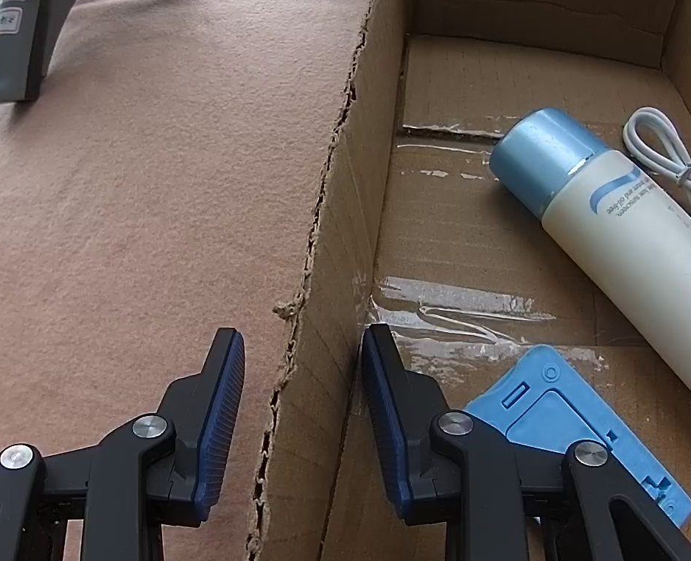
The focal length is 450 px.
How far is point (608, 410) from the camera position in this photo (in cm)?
10.5

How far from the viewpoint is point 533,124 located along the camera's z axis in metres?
0.130

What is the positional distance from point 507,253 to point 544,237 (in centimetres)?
1.5

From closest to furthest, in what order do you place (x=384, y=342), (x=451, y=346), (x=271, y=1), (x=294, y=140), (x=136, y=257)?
(x=384, y=342) → (x=451, y=346) → (x=136, y=257) → (x=294, y=140) → (x=271, y=1)

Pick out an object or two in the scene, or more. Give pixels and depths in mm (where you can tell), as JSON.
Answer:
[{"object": "flat blue case", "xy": [573, 411], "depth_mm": 107}, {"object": "coiled white cable", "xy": [684, 176]}, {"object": "cardboard box", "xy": [345, 146], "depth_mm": 99}, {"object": "white sunscreen bottle", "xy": [661, 279], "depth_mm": 101}]

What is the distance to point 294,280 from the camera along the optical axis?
14.7 cm

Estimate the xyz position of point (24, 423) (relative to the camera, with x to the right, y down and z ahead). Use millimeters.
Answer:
(-108, 54, 124)

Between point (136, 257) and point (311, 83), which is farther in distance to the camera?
point (311, 83)

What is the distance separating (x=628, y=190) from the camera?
110 mm

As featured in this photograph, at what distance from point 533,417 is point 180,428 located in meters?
0.086

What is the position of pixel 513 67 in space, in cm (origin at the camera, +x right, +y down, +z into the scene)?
(8.1, -9.8, 18.8)

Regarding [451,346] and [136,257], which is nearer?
[451,346]

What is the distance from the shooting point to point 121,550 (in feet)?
0.171

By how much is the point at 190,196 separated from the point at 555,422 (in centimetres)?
14.7

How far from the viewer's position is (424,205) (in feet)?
0.507

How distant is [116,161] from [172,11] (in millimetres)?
140

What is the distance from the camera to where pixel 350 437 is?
11.8 centimetres

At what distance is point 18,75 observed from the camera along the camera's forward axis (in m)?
0.191
